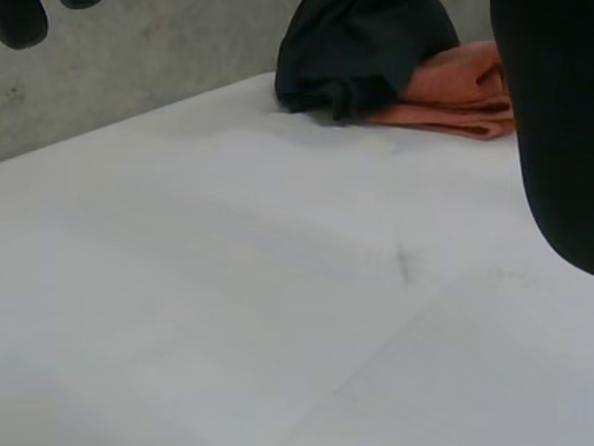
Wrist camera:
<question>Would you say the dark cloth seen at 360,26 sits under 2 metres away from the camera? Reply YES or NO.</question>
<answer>YES</answer>
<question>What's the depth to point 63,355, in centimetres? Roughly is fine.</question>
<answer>approx. 37 centimetres</answer>
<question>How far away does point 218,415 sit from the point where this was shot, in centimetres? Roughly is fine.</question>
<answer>approx. 31 centimetres</answer>
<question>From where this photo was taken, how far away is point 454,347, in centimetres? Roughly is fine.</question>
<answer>approx. 35 centimetres</answer>
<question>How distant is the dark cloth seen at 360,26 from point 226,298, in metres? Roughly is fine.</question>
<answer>approx. 0.42 metres</answer>
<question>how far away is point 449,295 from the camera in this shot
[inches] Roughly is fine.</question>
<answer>approx. 16 inches</answer>
